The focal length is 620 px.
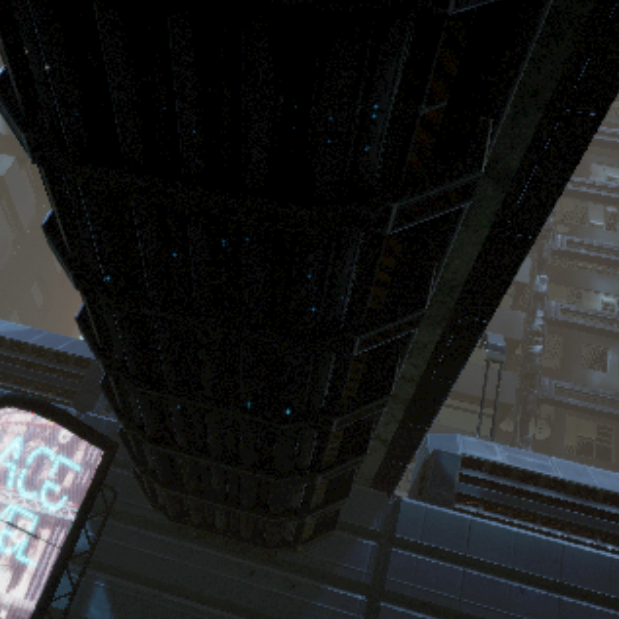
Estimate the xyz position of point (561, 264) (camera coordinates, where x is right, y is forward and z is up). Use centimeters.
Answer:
(1212, 3412, 178)

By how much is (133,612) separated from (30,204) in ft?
102

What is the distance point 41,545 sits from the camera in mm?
9546

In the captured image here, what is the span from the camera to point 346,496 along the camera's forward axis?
844 cm

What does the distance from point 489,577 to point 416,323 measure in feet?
21.6

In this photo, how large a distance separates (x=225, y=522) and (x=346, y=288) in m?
5.56

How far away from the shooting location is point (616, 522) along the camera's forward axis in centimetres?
1167

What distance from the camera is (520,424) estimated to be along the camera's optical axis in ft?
81.3

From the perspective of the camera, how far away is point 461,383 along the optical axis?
24.2 m

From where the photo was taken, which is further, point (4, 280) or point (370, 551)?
point (4, 280)

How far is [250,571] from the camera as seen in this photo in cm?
966

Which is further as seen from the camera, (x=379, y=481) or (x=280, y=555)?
(x=379, y=481)

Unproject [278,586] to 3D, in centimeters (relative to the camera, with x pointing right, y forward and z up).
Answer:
(-49, 955, -450)

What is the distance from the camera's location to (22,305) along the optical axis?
3609 cm

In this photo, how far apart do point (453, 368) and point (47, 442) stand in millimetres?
7311

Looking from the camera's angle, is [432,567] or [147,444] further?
[432,567]

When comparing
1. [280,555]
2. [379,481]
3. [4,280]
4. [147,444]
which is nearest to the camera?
[147,444]

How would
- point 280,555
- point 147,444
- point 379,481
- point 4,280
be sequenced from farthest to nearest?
point 4,280 → point 379,481 → point 280,555 → point 147,444

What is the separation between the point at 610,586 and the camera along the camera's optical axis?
33.4 feet

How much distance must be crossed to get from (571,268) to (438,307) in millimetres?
27361

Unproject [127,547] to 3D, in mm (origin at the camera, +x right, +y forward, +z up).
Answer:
(-3041, 9666, -3989)

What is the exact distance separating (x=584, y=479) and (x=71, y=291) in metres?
37.3

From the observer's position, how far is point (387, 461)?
1036 cm
